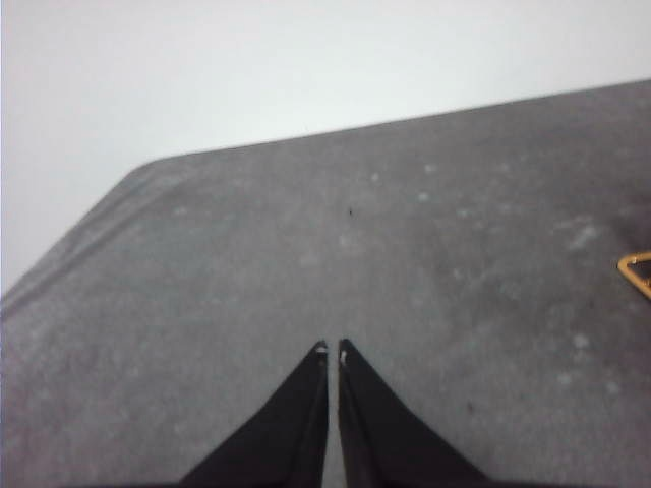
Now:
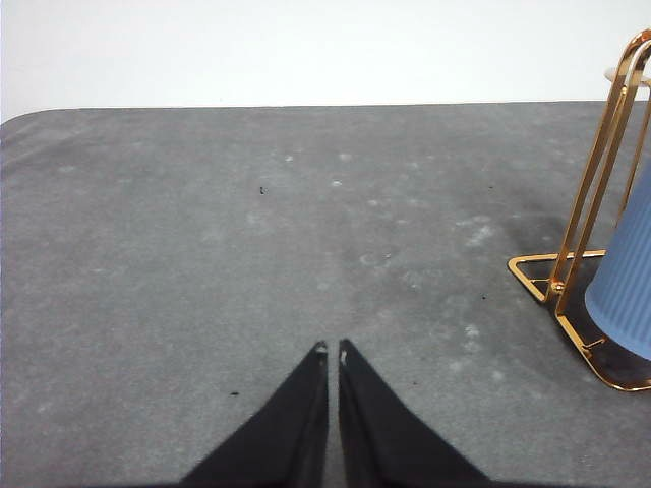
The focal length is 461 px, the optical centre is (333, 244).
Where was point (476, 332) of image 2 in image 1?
[585, 342]
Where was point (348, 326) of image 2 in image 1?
[446, 343]
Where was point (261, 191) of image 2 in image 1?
[351, 213]
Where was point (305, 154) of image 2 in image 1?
[391, 170]
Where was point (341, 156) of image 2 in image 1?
[426, 168]
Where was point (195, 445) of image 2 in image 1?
hidden
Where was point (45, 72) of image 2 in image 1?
[155, 126]
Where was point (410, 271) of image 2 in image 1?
[507, 282]
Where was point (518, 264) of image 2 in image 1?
[629, 265]
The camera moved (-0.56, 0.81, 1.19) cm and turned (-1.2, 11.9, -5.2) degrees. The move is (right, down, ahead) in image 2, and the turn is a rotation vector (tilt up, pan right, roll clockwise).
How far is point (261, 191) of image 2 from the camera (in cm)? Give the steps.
Same point in image 1: (351, 213)
Lens distortion: small
Without the rotation = (351, 213) rotated by (1.2, -11.9, 5.2) degrees = (258, 200)
Shift in y = 200 − 191 = 9 px, too small to triangulate
Depth by eye ≈ 45.7 cm
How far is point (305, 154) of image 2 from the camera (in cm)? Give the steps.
Same point in image 1: (391, 170)
Lens distortion: small
Without the rotation = (391, 170) rotated by (1.2, -11.9, 5.2) degrees = (302, 162)
Shift in y = 162 − 154 = 8 px, too small to triangulate
Depth by eye ≈ 53.9 cm
